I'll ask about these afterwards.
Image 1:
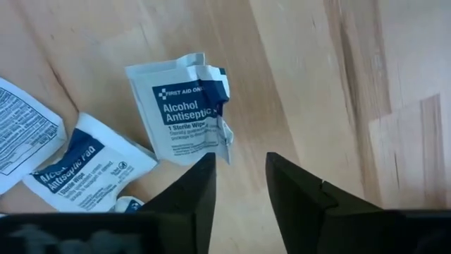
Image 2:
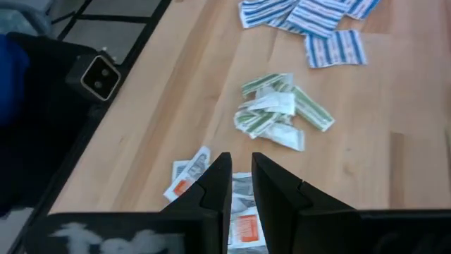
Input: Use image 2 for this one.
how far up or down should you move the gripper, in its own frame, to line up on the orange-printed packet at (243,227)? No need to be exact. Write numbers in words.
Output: Nine centimetres down
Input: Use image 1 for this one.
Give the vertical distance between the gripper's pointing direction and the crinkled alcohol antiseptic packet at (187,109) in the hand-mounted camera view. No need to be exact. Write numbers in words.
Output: Three centimetres up
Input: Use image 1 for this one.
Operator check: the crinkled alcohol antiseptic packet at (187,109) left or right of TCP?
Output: Left
